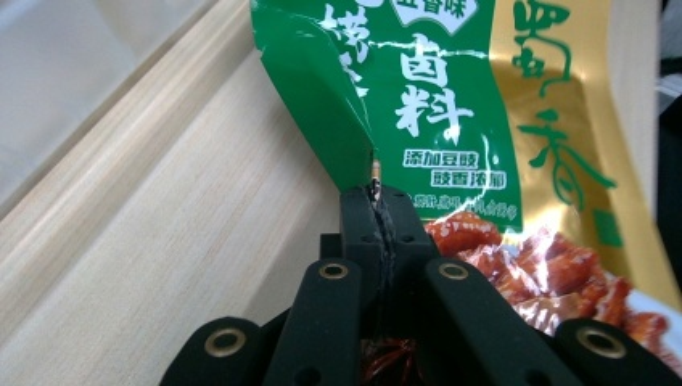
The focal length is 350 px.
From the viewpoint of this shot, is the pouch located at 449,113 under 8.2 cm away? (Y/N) N
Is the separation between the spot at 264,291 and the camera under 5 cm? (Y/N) N
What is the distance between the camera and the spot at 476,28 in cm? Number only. 14
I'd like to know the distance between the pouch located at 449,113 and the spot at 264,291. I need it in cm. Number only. 9
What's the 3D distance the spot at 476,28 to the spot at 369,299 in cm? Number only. 12
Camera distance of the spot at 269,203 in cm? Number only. 13
